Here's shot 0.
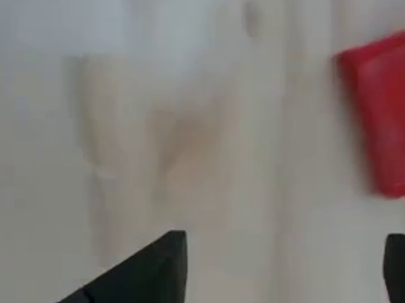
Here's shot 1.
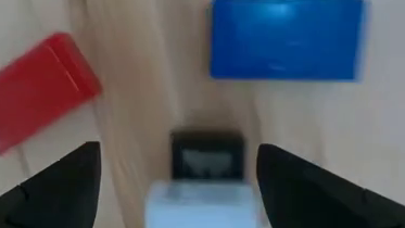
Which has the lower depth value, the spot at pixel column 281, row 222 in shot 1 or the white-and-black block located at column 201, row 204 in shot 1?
The spot at pixel column 281, row 222 in shot 1.
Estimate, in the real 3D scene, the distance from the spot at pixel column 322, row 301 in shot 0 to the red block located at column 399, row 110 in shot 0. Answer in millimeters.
86 millimetres.
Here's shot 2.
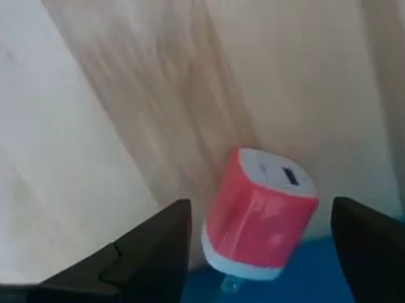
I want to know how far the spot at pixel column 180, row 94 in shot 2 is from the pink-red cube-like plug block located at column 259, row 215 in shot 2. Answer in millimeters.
48 millimetres.
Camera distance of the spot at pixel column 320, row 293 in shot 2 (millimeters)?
119 millimetres.
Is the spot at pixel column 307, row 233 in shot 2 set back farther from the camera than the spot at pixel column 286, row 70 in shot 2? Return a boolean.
True
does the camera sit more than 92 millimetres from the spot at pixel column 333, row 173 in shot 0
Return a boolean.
True
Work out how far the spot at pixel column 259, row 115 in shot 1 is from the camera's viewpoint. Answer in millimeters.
176 millimetres.
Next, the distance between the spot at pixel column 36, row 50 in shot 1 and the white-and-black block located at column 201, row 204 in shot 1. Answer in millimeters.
99 millimetres.
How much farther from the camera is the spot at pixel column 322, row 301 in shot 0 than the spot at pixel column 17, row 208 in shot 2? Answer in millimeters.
47 millimetres.
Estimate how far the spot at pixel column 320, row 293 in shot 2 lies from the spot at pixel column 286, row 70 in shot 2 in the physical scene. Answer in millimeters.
78 millimetres.
